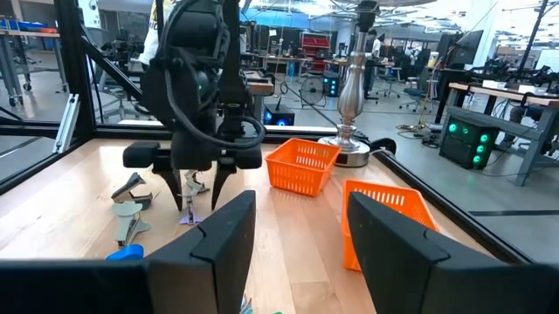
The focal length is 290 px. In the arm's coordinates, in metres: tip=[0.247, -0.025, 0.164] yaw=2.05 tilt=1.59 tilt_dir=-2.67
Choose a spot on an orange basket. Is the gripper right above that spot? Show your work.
Orange basket: at (293, 171)
Spot straight below the gripper: below the image
Gap right in the image: about 0.025 m
Gap up in the image: about 0.358 m
Image right, in the arm's axes = (cos(yaw), sin(yaw)) = (cos(2.05), sin(2.05)) = (-0.461, 0.887)
Image up, in the arm's axes = (-sin(yaw), cos(yaw)) = (-0.887, -0.461)
Move = gap right * image right + gap up * image up = 0.025 * (-0.461, 0.887) + 0.358 * (-0.887, -0.461) = (-0.329, -0.143) m
Target = tip + move = (0.247, -0.025) + (-0.329, -0.143) = (-0.082, -0.168) m
Distance to move = sqrt((-0.329)^2 + (-0.143)^2) = 0.359 m
Lined up (within 0.02 m)? 0.359 >= 0.02, so no
